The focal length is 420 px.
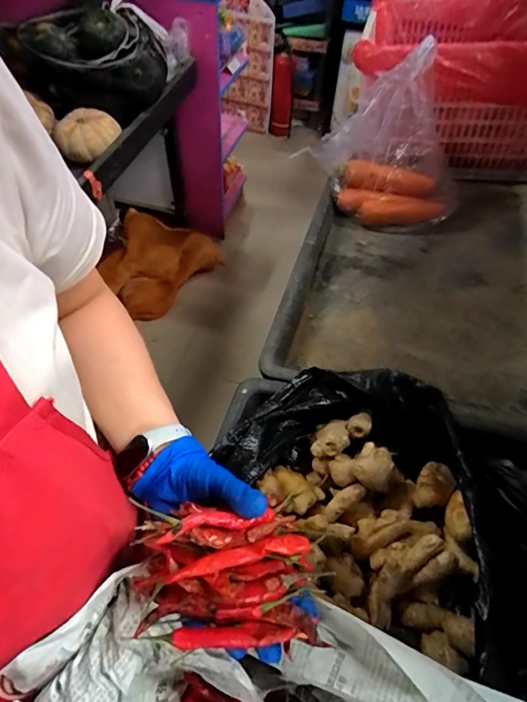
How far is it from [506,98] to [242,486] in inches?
42.99

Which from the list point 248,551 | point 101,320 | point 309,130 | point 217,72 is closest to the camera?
point 248,551

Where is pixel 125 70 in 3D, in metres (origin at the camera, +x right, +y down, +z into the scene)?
(-0.340, -0.692, 1.029)

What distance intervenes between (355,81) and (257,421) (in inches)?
63.75

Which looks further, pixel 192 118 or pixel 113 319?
pixel 192 118

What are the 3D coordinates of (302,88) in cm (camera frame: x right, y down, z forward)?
(19.4, -130.4, 206.9)

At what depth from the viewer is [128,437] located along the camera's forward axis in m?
0.352

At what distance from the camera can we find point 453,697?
262 millimetres

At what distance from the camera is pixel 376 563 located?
0.509 metres

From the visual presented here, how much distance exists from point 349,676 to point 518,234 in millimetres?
1036

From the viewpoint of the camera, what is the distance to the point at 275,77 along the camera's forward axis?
1942 mm

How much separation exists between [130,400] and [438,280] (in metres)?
0.732

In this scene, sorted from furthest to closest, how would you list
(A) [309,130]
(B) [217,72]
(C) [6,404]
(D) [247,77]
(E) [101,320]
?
(A) [309,130] → (D) [247,77] → (B) [217,72] → (E) [101,320] → (C) [6,404]

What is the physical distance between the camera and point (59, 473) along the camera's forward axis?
0.229 metres

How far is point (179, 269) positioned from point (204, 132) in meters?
0.507

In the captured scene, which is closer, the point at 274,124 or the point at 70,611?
the point at 70,611

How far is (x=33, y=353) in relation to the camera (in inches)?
8.24

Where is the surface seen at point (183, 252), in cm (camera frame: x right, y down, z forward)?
(-31.4, -38.8, 163.4)

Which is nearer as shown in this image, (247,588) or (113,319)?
(247,588)

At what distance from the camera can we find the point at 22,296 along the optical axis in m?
0.203

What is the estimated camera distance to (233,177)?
5.935 ft

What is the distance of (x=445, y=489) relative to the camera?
20.78 inches

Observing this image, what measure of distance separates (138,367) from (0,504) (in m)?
0.192
